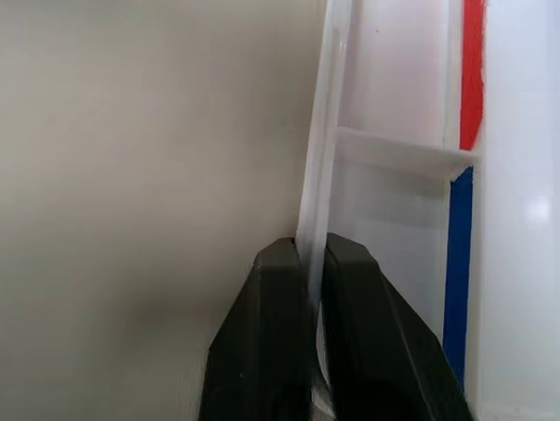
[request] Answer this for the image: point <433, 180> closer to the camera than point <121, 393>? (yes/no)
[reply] No.
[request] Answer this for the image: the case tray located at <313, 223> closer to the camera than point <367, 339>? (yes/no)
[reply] No.
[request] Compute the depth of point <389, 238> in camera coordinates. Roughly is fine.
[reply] 4 inches.
